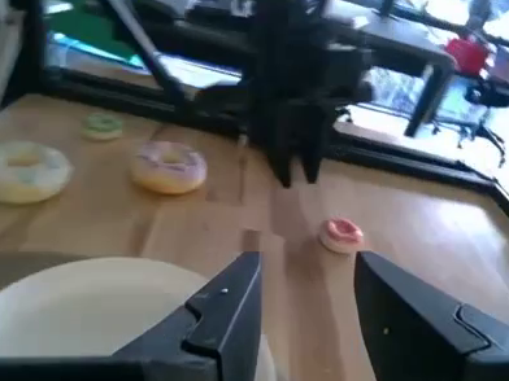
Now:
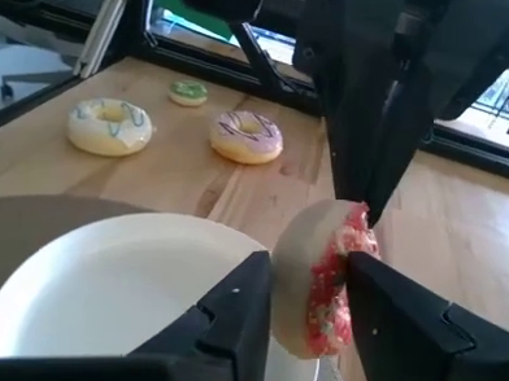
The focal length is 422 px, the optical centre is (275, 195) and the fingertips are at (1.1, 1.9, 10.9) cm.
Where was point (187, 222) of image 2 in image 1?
[124, 264]
